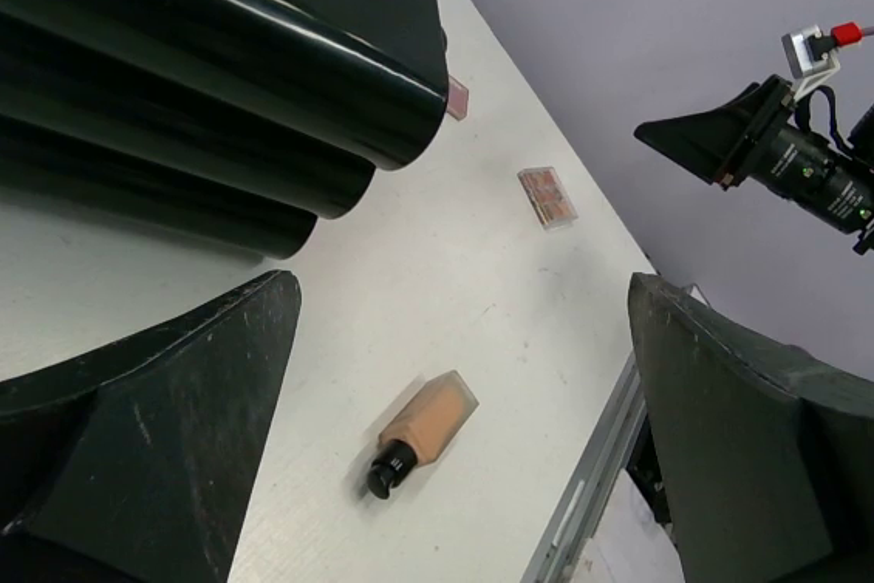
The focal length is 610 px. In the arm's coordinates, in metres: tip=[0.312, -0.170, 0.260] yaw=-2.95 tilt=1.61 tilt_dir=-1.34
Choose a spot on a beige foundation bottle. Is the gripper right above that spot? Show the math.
Beige foundation bottle: at (423, 429)
Spot straight below the gripper: (117, 508)
Offset right in the image ~ 0.153 m
Offset up in the image ~ 0.075 m
Image right, in the arm's axes = (cos(yaw), sin(yaw)) = (cos(-2.95), sin(-2.95)) = (-0.982, -0.190)
Image up, in the arm's axes = (-sin(yaw), cos(yaw)) = (0.190, -0.982)
Move = offset right * image right + offset up * image up = 0.153 * (-0.982, -0.190) + 0.075 * (0.190, -0.982) = (-0.136, -0.103) m
Goal = tip + move = (0.312, -0.170) + (-0.136, -0.103) = (0.176, -0.273) m
Distance to move = sqrt((-0.136)**2 + (-0.103)**2) = 0.171 m
Lined up (within 0.02 m)? 0.171 >= 0.02, so no
